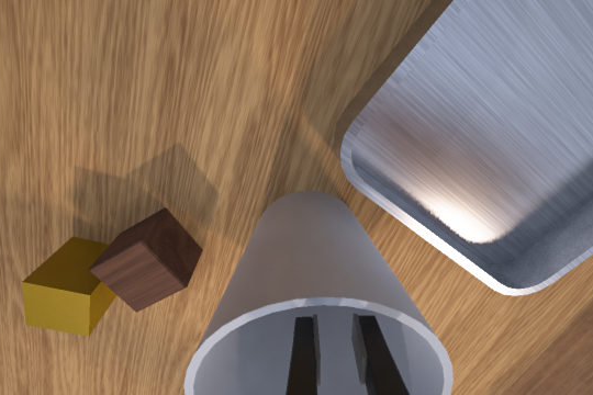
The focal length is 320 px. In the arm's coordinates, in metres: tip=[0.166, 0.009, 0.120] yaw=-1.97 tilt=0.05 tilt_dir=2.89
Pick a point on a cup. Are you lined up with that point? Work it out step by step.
Cup: pixel (312, 271)
Where the gripper would land: (317, 203)
Error right in the image ≈ -0.007 m
Error up in the image ≈ 0.013 m (as if seen from straight overhead; perspective puts the point's pixel below the landing spot)
Image right, in the arm's axes = (cos(yaw), sin(yaw)) = (cos(-1.97), sin(-1.97)) = (-0.389, -0.921)
Image up, in the arm's axes = (-sin(yaw), cos(yaw)) = (0.921, -0.389)
Move = error right · image right + error up · image up = -0.007 · (-0.389, -0.921) + 0.013 · (0.921, -0.389) = (0.015, 0.001) m
Target = tip + move = (0.166, 0.009) + (0.015, 0.001) = (0.181, 0.010) m
Length of the move = √(0.015² + 0.001²) = 0.015 m
Lined up (within 0.02 m)? 0.015 < 0.02, so yes
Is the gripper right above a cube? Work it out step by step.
Cube: pixel (148, 261)
Where the gripper would land: (317, 203)
Error right in the image ≈ -0.085 m
Error up in the image ≈ -0.020 m
Image right, in the arm's axes = (cos(yaw), sin(yaw)) = (cos(-1.97), sin(-1.97)) = (-0.389, -0.921)
Image up, in the arm's axes = (-sin(yaw), cos(yaw)) = (0.921, -0.389)
Move = error right · image right + error up · image up = -0.085 · (-0.389, -0.921) + (-0.020) · (0.921, -0.389) = (0.015, 0.086) m
Target = tip + move = (0.166, 0.009) + (0.015, 0.086) = (0.181, 0.095) m
Length of the move = √(0.015² + 0.086²) = 0.087 m
Lined up (within 0.02 m)? 0.087 ≥ 0.02, so no
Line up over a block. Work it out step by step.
Block: pixel (67, 290)
Where the gripper would land: (317, 203)
Error right in the image ≈ -0.127 m
Error up in the image ≈ -0.032 m
Image right, in the arm's axes = (cos(yaw), sin(yaw)) = (cos(-1.97), sin(-1.97)) = (-0.389, -0.921)
Image up, in the arm's axes = (-sin(yaw), cos(yaw)) = (0.921, -0.389)
Move = error right · image right + error up · image up = -0.127 · (-0.389, -0.921) + (-0.032) · (0.921, -0.389) = (0.020, 0.129) m
Target = tip + move = (0.166, 0.009) + (0.020, 0.129) = (0.186, 0.138) m
Length of the move = √(0.020² + 0.129²) = 0.131 m
Lined up before the move (within 0.02 m)? 0.131 ≥ 0.02, so no
